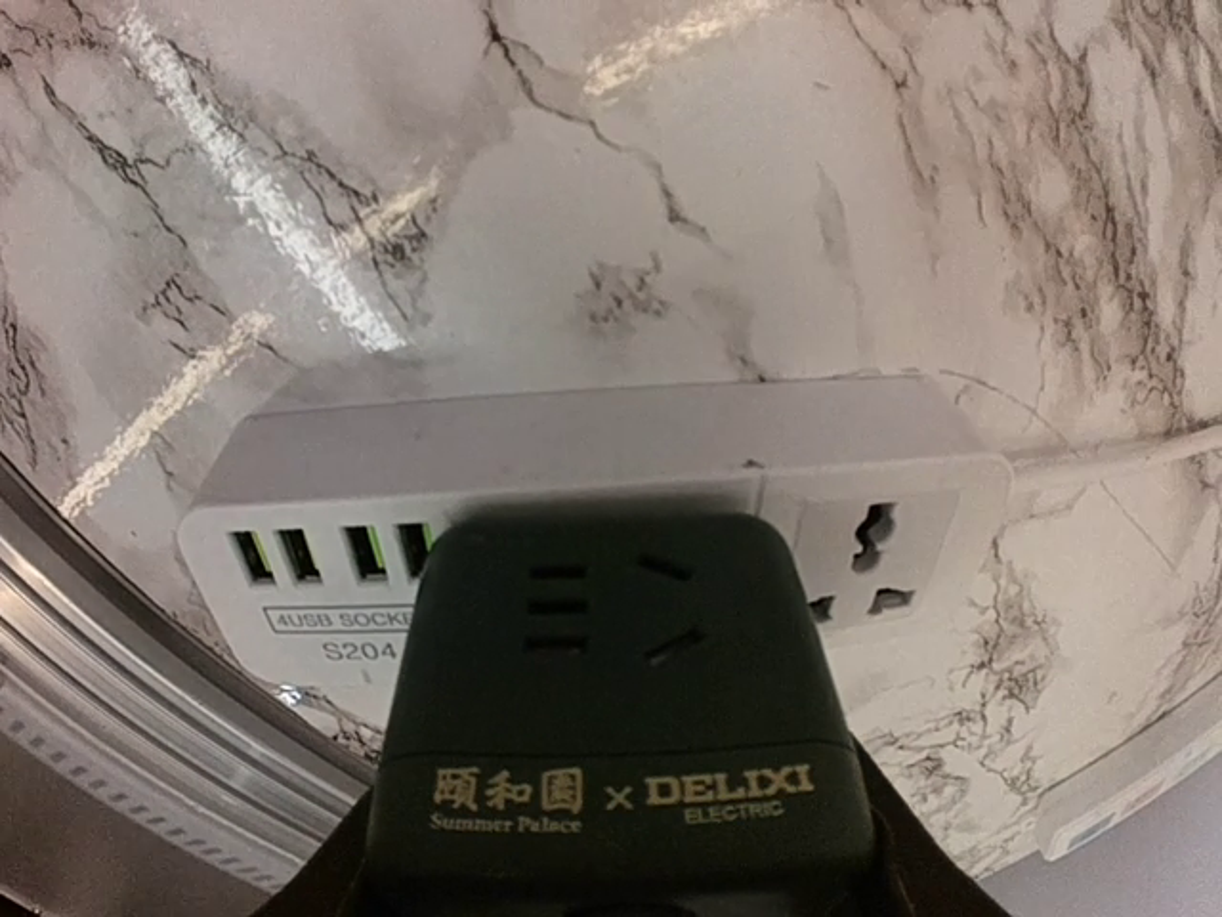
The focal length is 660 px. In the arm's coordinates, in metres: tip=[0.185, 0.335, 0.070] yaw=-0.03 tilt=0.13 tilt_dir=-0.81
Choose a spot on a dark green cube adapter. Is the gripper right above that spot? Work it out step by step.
Dark green cube adapter: pixel (617, 736)
Spot straight below the gripper: (572, 541)
Offset right in the image ≈ 0.000 m
Offset up in the image ≈ 0.029 m, ignoring height (the point only appears below the landing spot because of the viewpoint)
Image right, in the arm's axes = (cos(yaw), sin(yaw)) = (cos(-0.03), sin(-0.03)) = (1.000, -0.030)
Image up, in the arm's axes = (-sin(yaw), cos(yaw)) = (0.030, 1.000)
Move = offset right * image right + offset up * image up = 0.000 * (1.000, -0.030) + 0.029 * (0.030, 1.000) = (0.001, 0.029) m
Target = tip + move = (0.185, 0.335) + (0.001, 0.029) = (0.186, 0.364) m
Length of the move = sqrt(0.001^2 + 0.029^2) = 0.029 m
Lined up (within 0.02 m)? 0.029 >= 0.02, so no
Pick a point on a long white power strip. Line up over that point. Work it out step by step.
Long white power strip: pixel (316, 520)
Spot straight below the gripper: (572, 541)
Offset right in the image ≈ -0.044 m
Offset up in the image ≈ 0.031 m
Image right, in the arm's axes = (cos(yaw), sin(yaw)) = (cos(-0.03), sin(-0.03)) = (1.000, -0.030)
Image up, in the arm's axes = (-sin(yaw), cos(yaw)) = (0.030, 1.000)
Move = offset right * image right + offset up * image up = -0.044 * (1.000, -0.030) + 0.031 * (0.030, 1.000) = (-0.043, 0.032) m
Target = tip + move = (0.185, 0.335) + (-0.043, 0.032) = (0.142, 0.367) m
Length of the move = sqrt((-0.043)^2 + 0.032^2) = 0.054 m
Lined up before moving (within 0.02 m)? 0.054 >= 0.02, so no
